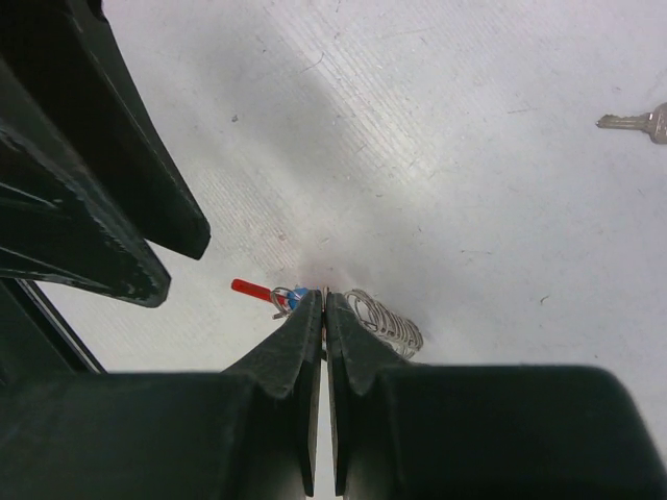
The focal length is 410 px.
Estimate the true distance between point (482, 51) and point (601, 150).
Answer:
0.103m
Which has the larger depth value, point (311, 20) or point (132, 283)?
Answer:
Point (311, 20)
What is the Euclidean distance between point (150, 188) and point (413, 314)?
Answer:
0.217m
